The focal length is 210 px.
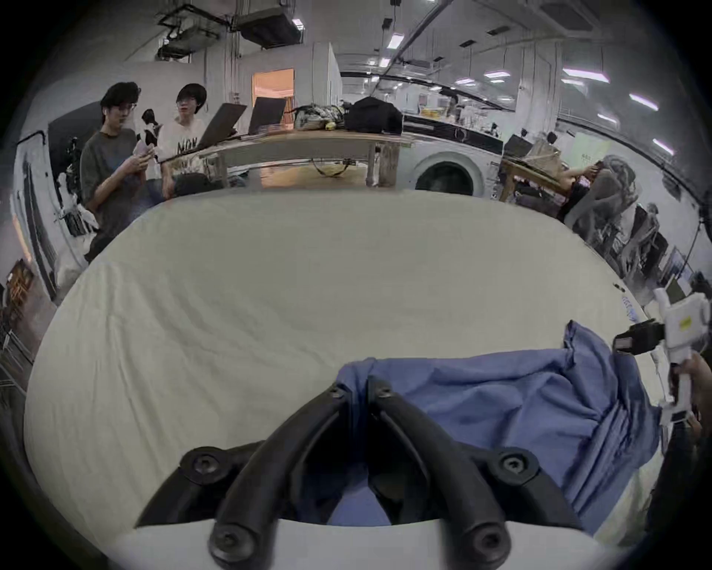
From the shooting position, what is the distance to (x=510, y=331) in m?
0.240

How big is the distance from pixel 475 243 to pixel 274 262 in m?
0.407

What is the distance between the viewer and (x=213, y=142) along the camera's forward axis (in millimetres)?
631

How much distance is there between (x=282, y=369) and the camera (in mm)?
194

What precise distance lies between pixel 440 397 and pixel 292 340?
15.9 cm

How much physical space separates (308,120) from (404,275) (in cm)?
97.1

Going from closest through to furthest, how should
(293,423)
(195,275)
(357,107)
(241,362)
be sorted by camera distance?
(293,423) < (241,362) < (195,275) < (357,107)

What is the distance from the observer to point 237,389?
0.171 meters

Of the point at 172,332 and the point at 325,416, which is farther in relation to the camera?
the point at 172,332

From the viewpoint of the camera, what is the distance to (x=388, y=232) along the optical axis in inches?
16.34

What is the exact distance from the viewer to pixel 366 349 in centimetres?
21.9

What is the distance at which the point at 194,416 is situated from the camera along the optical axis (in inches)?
5.51

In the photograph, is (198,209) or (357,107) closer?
(198,209)

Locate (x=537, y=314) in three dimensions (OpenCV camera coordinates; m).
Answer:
(0.301, 0.047, 0.263)

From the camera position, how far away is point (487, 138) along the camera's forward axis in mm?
770

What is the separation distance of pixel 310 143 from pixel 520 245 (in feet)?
2.629

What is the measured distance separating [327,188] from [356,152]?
36.7 centimetres

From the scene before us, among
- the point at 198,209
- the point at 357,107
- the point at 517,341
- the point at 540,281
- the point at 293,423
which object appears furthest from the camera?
the point at 357,107

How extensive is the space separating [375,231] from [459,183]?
890 mm

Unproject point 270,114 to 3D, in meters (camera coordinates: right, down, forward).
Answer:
(-0.457, -0.918, 0.825)

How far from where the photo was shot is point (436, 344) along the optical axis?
0.745 feet

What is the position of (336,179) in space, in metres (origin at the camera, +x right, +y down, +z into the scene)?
(-0.116, -0.636, 1.161)

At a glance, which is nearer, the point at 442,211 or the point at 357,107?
the point at 442,211
